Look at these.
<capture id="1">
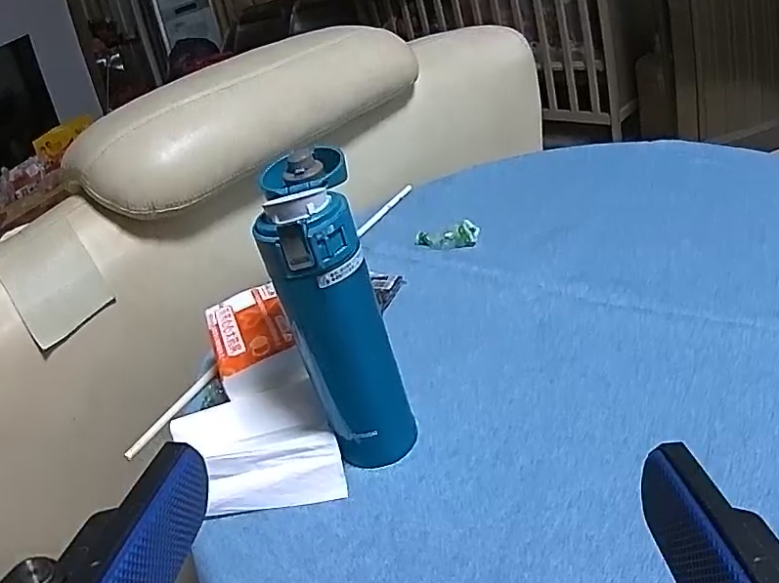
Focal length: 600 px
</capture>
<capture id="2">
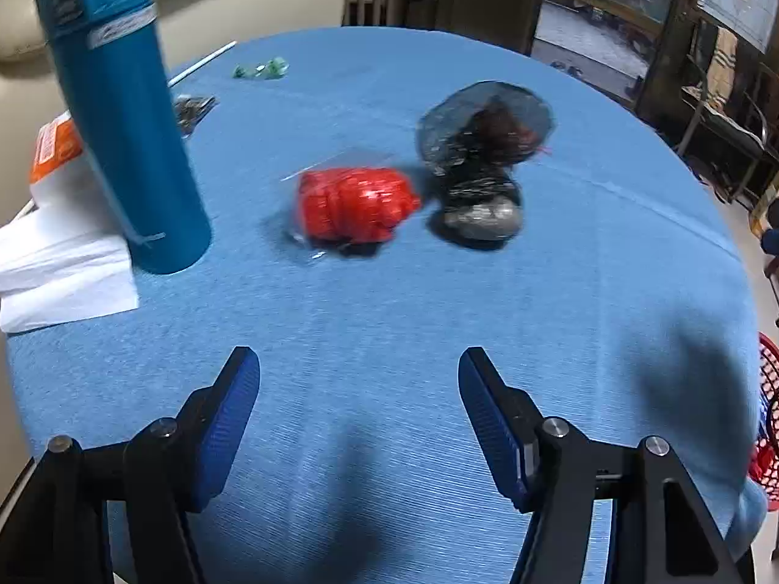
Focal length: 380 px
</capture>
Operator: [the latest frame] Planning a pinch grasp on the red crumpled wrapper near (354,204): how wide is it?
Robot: around 5 centimetres
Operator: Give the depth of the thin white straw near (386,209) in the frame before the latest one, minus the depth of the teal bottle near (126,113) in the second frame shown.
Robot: 69 centimetres
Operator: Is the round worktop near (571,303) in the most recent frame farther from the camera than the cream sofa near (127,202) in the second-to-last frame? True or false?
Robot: false
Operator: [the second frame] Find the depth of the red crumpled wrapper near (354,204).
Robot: around 23 centimetres
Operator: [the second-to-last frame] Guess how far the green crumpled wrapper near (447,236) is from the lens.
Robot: around 73 centimetres
